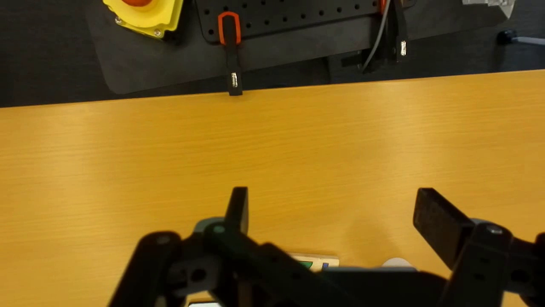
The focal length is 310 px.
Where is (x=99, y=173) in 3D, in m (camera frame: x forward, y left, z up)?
(0.461, 0.258, -0.027)

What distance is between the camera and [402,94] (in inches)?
18.68

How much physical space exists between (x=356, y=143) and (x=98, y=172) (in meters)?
0.390

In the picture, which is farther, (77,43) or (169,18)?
(77,43)

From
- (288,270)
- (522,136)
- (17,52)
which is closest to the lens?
(288,270)

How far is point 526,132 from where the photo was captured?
19.87 inches

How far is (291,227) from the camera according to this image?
0.505 m

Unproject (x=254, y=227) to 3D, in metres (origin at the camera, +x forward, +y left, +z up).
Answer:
(0.500, 0.031, -0.115)

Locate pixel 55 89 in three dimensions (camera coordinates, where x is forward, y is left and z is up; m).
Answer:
(1.318, 0.922, 0.279)

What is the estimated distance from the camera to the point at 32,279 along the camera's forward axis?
1.613 ft

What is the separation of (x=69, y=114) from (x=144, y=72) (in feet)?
0.402

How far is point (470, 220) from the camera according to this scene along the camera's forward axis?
126 millimetres

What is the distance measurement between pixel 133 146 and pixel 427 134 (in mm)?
449

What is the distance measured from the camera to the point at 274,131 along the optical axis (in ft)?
1.541

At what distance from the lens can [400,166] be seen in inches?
19.67

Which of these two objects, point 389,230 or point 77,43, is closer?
point 389,230

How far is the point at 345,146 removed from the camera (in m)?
0.485

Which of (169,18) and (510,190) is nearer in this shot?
(169,18)

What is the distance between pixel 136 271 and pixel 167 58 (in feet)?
1.320

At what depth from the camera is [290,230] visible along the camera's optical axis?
50.6 cm

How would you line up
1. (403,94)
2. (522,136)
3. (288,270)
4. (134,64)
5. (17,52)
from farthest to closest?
(17,52), (522,136), (403,94), (134,64), (288,270)

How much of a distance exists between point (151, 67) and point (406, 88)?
1.233 feet

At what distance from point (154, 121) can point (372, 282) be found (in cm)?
42.2
